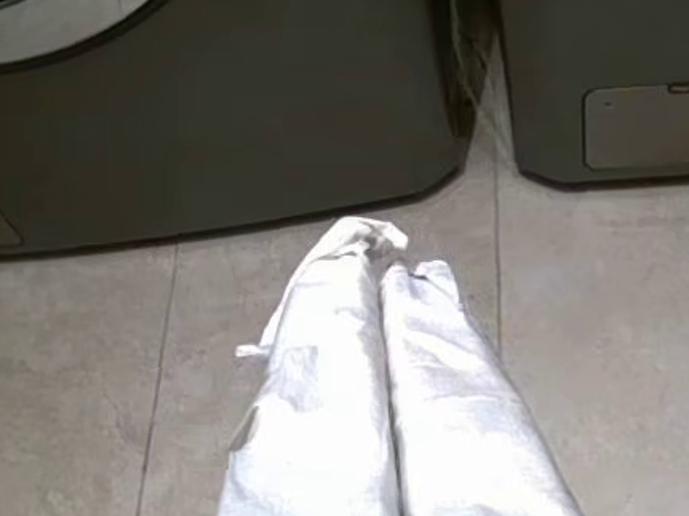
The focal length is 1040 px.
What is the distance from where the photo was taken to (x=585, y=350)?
96.1 cm

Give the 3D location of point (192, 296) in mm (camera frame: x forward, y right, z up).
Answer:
(1088, -160, -39)

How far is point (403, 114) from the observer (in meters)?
0.97

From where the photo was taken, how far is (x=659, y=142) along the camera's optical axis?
0.98m

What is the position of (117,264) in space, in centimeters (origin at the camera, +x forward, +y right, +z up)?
(112.8, -24.8, -0.6)

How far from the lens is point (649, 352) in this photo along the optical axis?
3.101 ft

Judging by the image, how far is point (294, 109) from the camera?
95.0cm

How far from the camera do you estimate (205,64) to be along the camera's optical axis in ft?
2.94

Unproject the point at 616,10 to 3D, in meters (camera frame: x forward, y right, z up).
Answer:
(0.847, 0.212, 0.194)

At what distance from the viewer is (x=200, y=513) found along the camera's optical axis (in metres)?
0.94

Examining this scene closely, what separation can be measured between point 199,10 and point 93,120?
16.7 cm

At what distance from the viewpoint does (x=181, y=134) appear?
3.177ft

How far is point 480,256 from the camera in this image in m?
1.03
